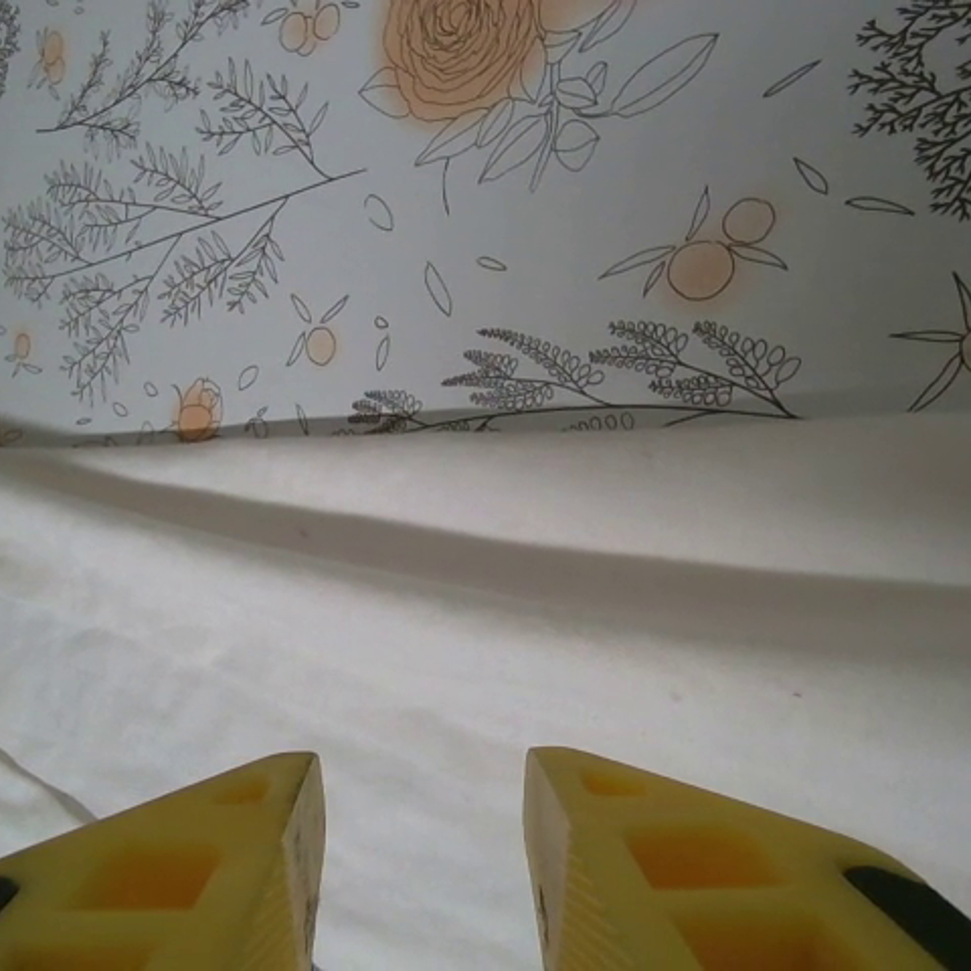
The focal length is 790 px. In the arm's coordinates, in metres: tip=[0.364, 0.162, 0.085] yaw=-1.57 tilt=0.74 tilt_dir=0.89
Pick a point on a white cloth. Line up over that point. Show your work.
White cloth: pixel (787, 618)
Spot straight below the gripper: (632, 667)
Error right in the image ≈ 0.028 m
Error up in the image ≈ 0.012 m
Image right, in the arm's axes = (cos(yaw), sin(yaw)) = (cos(-1.57), sin(-1.57)) = (0.001, -1.000)
Image up, in the arm's axes = (-sin(yaw), cos(yaw)) = (1.000, 0.001)
Move = error right × image right + error up × image up = 0.028 × (0.001, -1.000) + 0.012 × (1.000, 0.001) = (0.012, -0.028) m
Target = tip + move = (0.364, 0.162) + (0.012, -0.028) = (0.376, 0.134) m
Length of the move = √(0.012² + (-0.028)²) = 0.030 m
Lined up before the move (within 0.02 m)? 0.030 ≥ 0.02, so no
